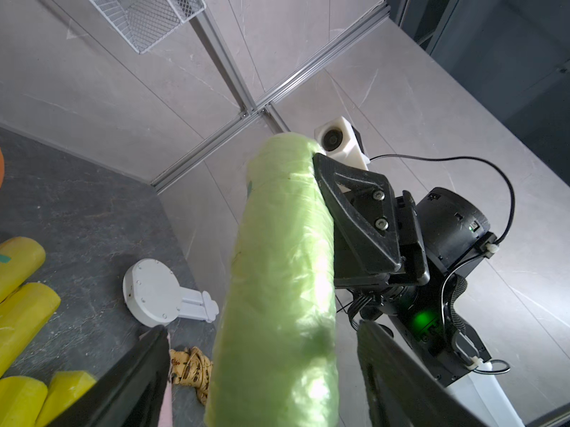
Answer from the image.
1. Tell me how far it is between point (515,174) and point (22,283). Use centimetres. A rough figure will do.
103 centimetres
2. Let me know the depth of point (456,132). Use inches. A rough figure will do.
28 inches
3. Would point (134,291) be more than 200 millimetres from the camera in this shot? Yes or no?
yes
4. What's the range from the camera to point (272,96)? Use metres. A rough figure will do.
0.78 metres
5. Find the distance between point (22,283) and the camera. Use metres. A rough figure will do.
0.30 metres
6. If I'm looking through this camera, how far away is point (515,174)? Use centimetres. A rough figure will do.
66 centimetres
